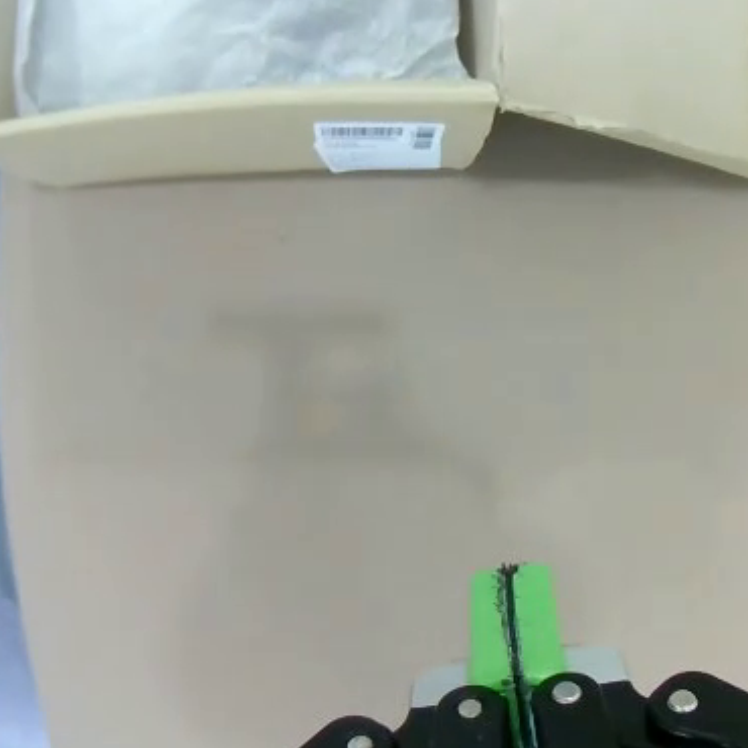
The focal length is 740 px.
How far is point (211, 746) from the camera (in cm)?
37.1
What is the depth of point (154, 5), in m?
0.26
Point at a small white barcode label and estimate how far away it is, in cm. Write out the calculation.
Position in the image: (381, 142)
Endpoints: (314, 147), (441, 147)
Apparent span = 441 − 314 = 127 px
True span ≈ 5.2 cm
Depth = focal length × true span ÷ apparent span = 740 × 5.2 ÷ 127 = 30.3 cm
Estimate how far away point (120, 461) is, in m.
0.35
